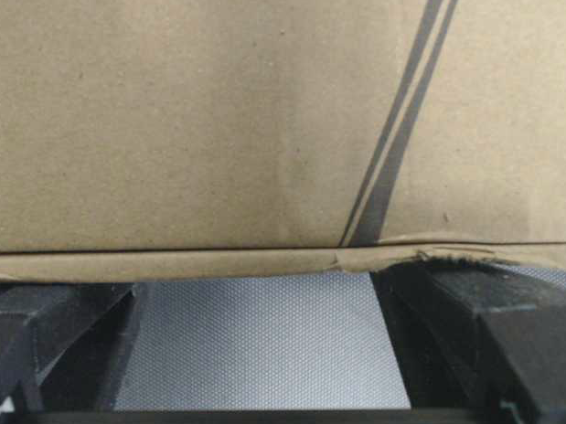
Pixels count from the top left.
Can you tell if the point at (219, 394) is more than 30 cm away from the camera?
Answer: No
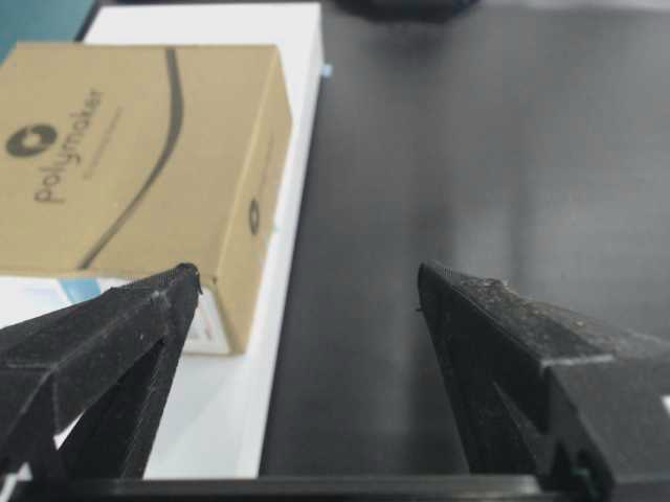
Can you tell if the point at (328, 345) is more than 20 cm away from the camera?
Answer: Yes
